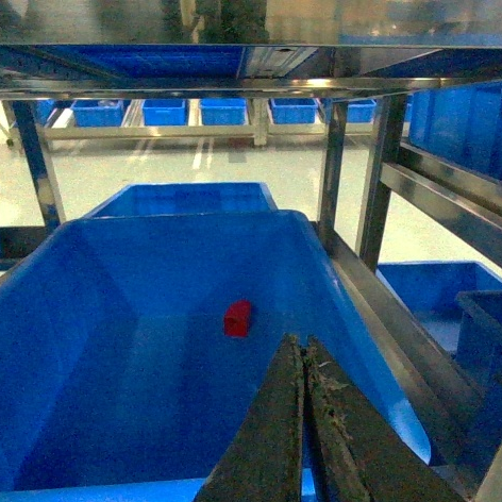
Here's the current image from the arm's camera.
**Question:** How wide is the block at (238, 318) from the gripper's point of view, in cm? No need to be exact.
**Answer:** 4 centimetres

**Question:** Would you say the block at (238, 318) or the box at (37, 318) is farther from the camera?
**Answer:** The block

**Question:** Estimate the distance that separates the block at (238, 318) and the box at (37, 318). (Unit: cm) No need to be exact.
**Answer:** 26 centimetres

